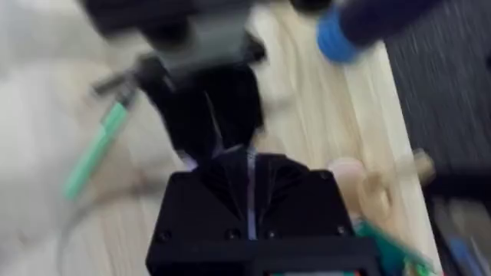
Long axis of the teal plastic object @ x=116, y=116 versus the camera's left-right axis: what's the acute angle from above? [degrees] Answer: 62°
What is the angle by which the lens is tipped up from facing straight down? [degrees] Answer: 16°
